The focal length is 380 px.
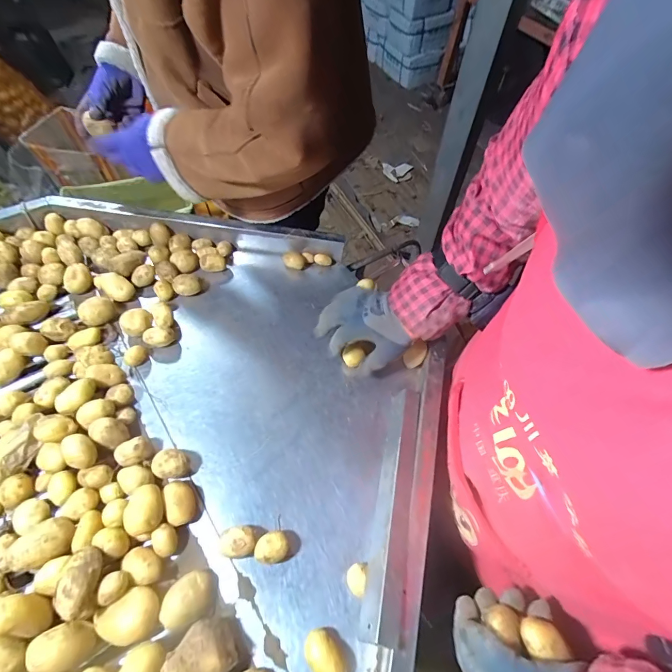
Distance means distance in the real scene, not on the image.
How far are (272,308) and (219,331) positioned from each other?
0.099 meters

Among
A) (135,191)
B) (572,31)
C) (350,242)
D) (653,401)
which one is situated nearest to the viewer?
(653,401)

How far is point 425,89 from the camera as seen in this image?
2264 mm

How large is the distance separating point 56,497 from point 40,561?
73 mm

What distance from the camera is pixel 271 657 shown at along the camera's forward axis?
0.418 meters

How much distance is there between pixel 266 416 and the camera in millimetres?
571

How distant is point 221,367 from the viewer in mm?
610

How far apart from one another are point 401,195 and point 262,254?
135.6 centimetres

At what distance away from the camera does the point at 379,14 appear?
2145 mm

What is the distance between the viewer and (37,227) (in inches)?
28.59

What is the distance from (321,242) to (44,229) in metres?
0.533

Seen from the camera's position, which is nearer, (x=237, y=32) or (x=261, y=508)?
(x=237, y=32)

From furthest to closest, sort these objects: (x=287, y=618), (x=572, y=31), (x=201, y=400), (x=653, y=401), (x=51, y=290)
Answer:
(x=51, y=290) → (x=201, y=400) → (x=287, y=618) → (x=572, y=31) → (x=653, y=401)

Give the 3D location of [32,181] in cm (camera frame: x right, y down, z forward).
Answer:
(-153.1, -77.6, 193.2)

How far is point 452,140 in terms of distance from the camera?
43.08 inches

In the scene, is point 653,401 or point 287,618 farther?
point 287,618

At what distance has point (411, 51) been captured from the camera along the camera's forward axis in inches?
84.02

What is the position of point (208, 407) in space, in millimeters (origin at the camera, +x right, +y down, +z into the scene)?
(-189, 106, 569)

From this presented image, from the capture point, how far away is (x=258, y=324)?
0.662 metres

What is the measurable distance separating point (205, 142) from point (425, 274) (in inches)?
12.81

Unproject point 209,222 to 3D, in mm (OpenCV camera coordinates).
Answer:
(-233, -210, 710)

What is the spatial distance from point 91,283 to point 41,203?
0.652 feet

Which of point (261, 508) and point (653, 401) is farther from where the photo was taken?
point (261, 508)
